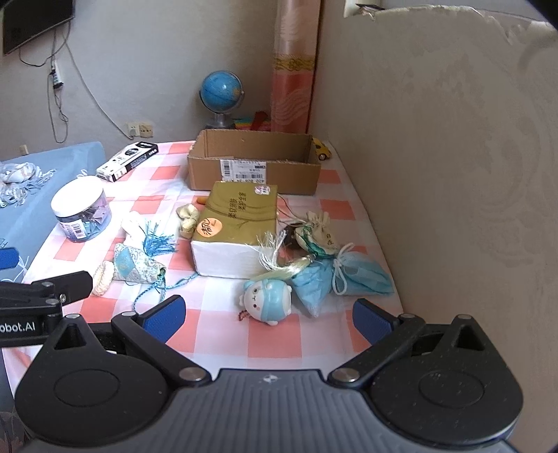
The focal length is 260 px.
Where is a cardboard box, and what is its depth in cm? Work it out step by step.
Position in the image: (276, 169)
Edge pixels: (187, 158), (320, 164)
Span in pixels = √((320 − 187)² + (164 − 158)²) = 133 px
Actual span ≈ 22.2 cm
Distance from the camera = focal length × actual span ÷ span in pixels = 260 × 22.2 ÷ 133 = 43.4 cm
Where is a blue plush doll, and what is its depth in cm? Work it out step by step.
Position in the image: (266, 299)
Edge pixels: (265, 278), (265, 322)
Span in pixels = 322 − 278 = 44 px
Actual span ≈ 4.5 cm
Distance from the camera = focal length × actual span ÷ span in pixels = 260 × 4.5 ÷ 44 = 26.6 cm
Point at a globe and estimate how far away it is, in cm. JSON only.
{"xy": [221, 93], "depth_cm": 103.8}
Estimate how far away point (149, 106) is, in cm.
121.6
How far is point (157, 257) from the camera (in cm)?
33.4
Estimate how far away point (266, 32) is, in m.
0.991
